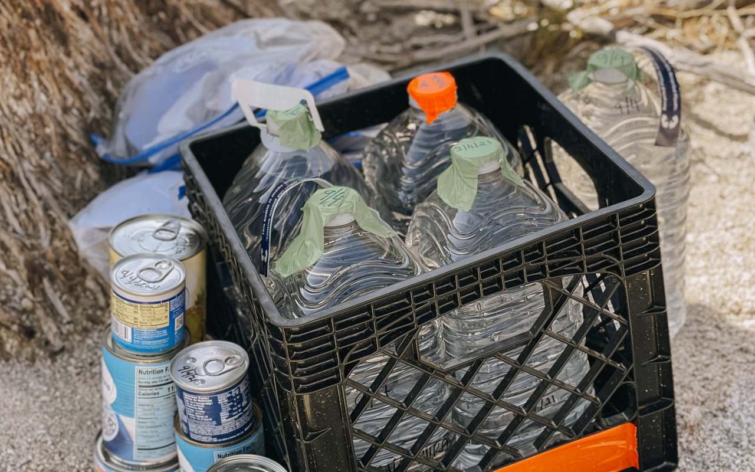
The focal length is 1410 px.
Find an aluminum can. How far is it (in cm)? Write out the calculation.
Location: (137, 406)
Edges: (108, 330), (144, 464)
Size in the image = sqrt((144 - 108)^2 + (464 - 330)^2) = 139 px
Real size: about 11.4 cm
Depth = focal length * real size / size in the image = 1410 * 11.4 / 139 = 115.6 cm
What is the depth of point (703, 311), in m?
1.399
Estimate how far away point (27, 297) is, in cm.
138.5
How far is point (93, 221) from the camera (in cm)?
134.6
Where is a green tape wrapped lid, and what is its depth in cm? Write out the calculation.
Location: (320, 218)
Edges: (275, 265), (363, 200)
Size in the image = sqrt((363 - 275)^2 + (265 - 200)^2) = 109 px
Real size: about 8.0 cm
Depth = focal length * real size / size in the image = 1410 * 8.0 / 109 = 103.5 cm
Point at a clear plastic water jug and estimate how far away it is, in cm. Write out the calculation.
Location: (508, 313)
Edges: (467, 139), (524, 452)
Size in the image = sqrt((524 - 467)^2 + (452 - 139)^2) = 318 px
Real size: about 24.5 cm
Depth = focal length * real size / size in the image = 1410 * 24.5 / 318 = 108.6 cm
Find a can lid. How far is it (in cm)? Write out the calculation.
Location: (158, 236)
Edges: (110, 236), (206, 237)
Size in the image = sqrt((206 - 110)^2 + (237 - 236)^2) = 96 px
Real size: about 8.4 cm
Depth = focal length * real size / size in the image = 1410 * 8.4 / 96 = 123.4 cm
